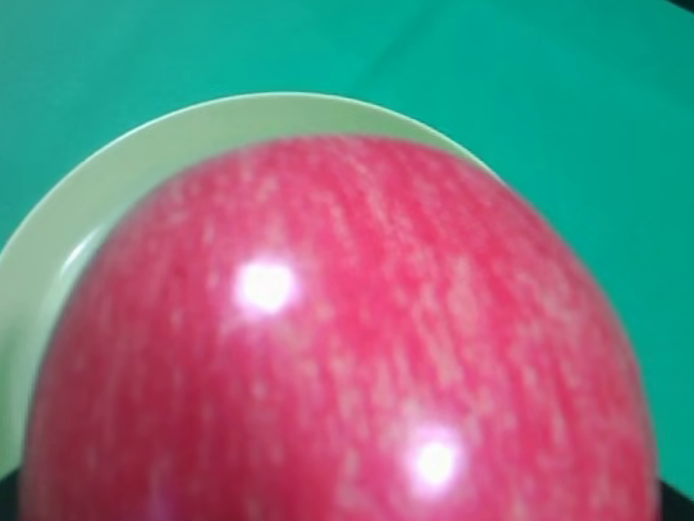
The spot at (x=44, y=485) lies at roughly 64 millimetres from the camera.
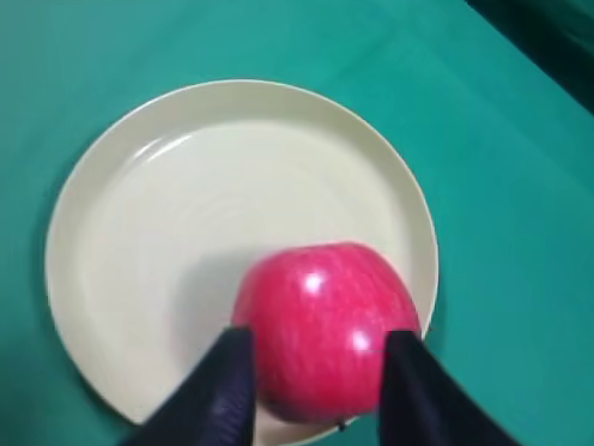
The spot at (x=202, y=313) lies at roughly 287 millimetres from the camera.
